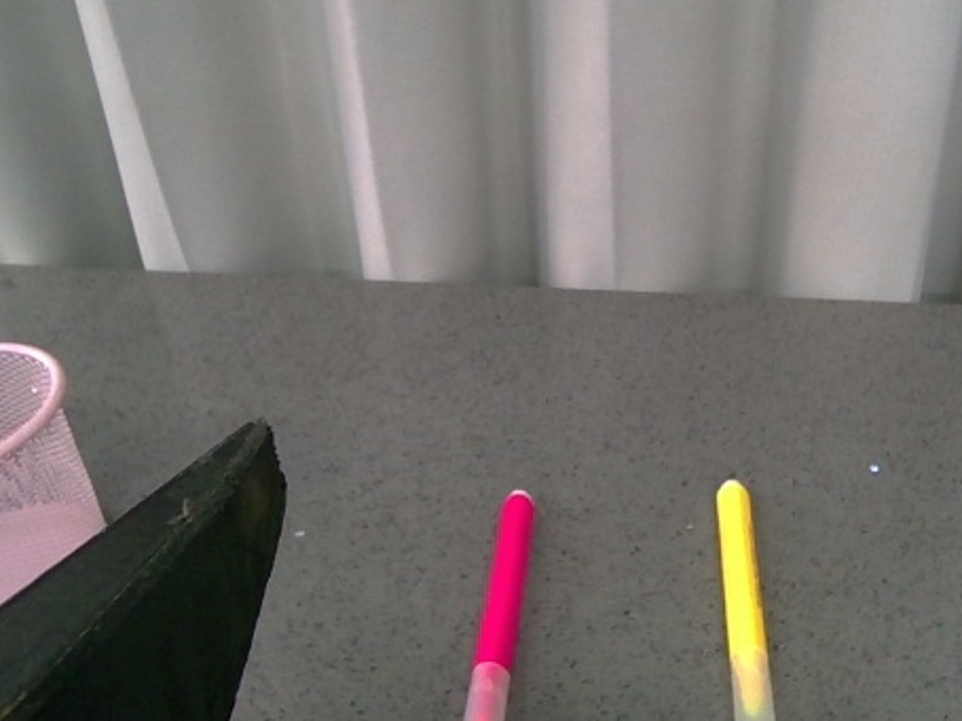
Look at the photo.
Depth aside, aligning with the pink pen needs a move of 3.9 cm to the left and 27.1 cm down.
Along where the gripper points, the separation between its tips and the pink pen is 12.0 cm.
